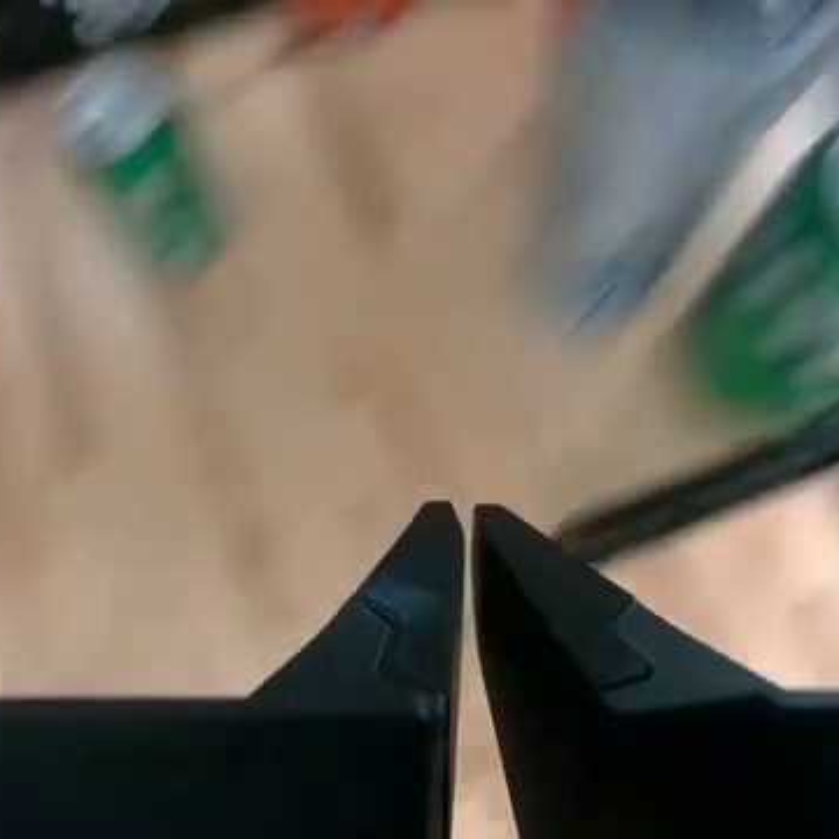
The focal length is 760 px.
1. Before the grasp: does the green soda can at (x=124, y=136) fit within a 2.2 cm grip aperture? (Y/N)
N
